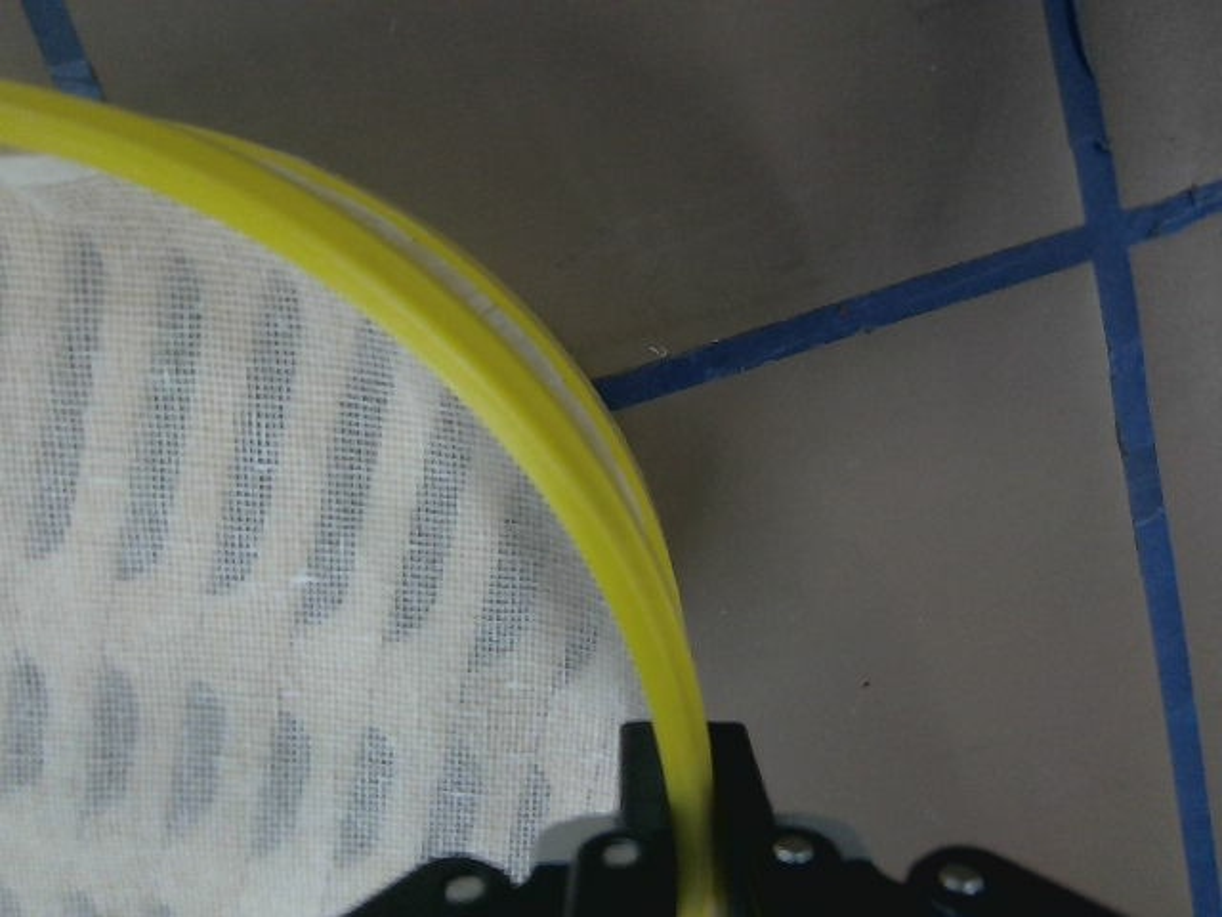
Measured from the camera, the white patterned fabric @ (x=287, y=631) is 17.9 centimeters away.
